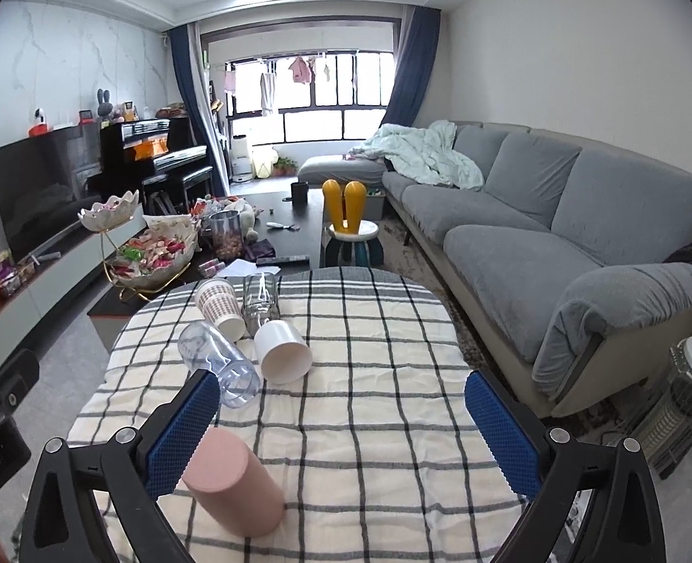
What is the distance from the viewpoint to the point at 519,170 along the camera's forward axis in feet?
4.765

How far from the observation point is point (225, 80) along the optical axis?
11.062 ft

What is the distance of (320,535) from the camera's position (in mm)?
198

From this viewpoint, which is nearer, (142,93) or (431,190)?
(431,190)

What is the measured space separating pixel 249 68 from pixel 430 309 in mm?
4626

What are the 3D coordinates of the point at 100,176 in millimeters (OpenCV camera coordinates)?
(-2007, -874, 1730)

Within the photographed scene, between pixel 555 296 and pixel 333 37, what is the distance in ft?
13.861

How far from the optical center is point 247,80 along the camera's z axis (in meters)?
3.585

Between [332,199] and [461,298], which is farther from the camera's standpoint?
[332,199]

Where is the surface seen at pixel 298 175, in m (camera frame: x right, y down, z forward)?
(-0.411, -0.924, 2.484)

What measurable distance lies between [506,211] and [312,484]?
1533 mm

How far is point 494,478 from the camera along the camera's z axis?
0.236 meters

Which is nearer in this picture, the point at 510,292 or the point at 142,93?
the point at 510,292

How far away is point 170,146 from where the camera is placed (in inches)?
105.41

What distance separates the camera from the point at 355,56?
362.8 centimetres

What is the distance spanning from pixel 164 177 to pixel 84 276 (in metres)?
1.210

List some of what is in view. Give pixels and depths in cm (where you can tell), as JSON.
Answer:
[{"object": "patterned paper cup", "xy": [221, 306], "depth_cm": 42.5}, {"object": "clear plastic cup", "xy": [219, 363]}, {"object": "clear glass", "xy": [260, 302]}, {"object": "heater", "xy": [682, 409]}, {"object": "grey sofa", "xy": [532, 223], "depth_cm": 125.7}, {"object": "dark coffee table", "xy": [288, 223], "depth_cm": 119.2}]

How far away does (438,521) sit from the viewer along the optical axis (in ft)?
0.670
